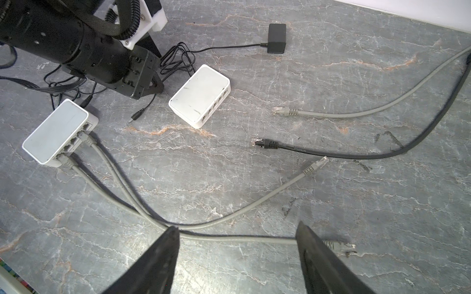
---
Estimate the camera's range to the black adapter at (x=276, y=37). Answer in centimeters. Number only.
32.6

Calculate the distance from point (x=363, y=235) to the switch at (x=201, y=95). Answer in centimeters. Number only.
31.8

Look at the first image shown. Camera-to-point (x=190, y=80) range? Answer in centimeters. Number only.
30.8

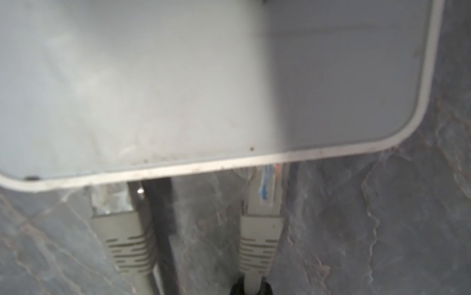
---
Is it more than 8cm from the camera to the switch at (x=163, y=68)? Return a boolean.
False

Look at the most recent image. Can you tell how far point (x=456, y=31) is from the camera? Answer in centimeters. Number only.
7.1

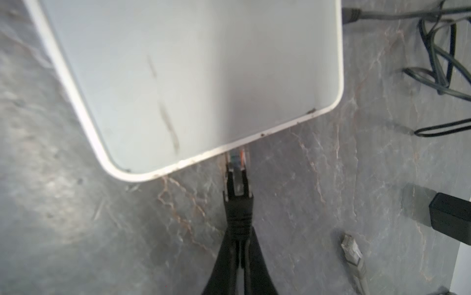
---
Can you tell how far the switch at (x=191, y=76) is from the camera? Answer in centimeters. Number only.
7.2

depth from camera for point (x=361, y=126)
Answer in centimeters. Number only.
12.9

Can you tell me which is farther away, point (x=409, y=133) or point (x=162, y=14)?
point (x=409, y=133)

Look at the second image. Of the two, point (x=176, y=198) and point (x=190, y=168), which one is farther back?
point (x=176, y=198)

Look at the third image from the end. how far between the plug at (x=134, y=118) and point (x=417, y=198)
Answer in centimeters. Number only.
47.8

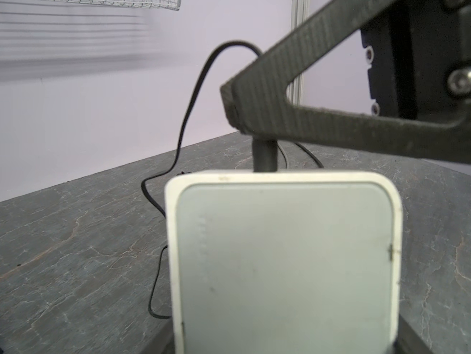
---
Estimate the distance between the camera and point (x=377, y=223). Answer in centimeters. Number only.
6.4

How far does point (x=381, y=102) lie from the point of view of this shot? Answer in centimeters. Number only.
9.0

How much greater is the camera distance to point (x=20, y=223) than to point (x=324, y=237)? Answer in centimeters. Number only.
35.1

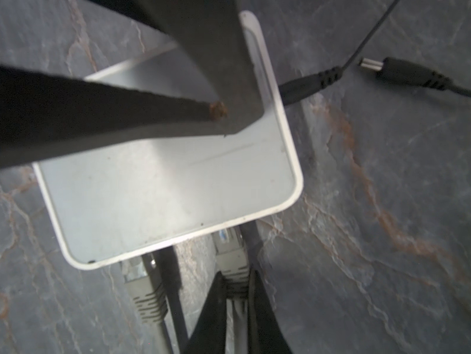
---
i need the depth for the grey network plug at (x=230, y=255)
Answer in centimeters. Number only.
8.6

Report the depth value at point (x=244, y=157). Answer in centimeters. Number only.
7.5

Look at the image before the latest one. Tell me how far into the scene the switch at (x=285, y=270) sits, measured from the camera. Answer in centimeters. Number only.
7.0

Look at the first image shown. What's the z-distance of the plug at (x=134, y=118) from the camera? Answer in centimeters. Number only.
31.0

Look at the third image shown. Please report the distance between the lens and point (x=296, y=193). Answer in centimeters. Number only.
11.3

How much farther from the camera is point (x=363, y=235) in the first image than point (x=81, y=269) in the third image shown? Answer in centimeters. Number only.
16.0

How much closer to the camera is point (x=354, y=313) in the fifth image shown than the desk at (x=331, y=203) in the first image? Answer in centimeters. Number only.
14.5

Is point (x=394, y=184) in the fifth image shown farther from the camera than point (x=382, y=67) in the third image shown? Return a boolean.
False

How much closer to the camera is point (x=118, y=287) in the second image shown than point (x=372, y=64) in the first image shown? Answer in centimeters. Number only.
23.0

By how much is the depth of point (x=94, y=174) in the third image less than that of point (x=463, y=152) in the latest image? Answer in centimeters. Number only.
2.3

